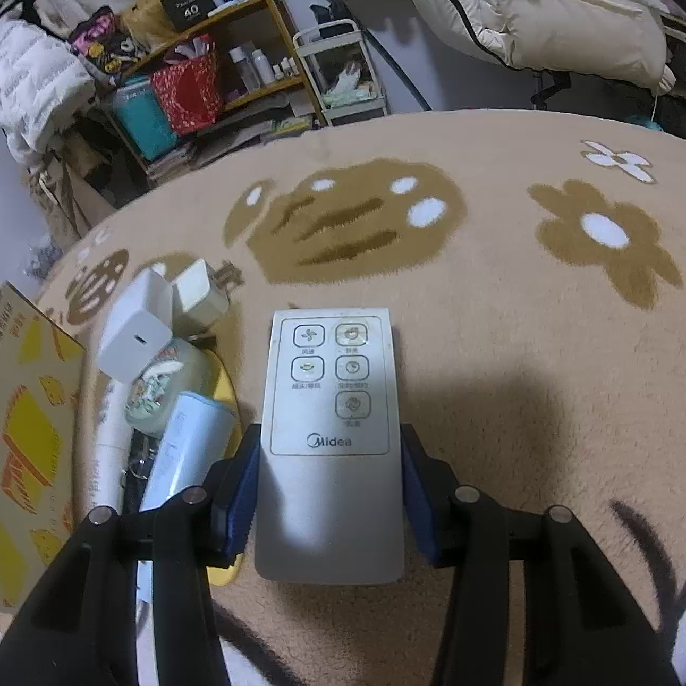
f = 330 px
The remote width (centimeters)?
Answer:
4.7
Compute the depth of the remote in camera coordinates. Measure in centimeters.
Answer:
10.9
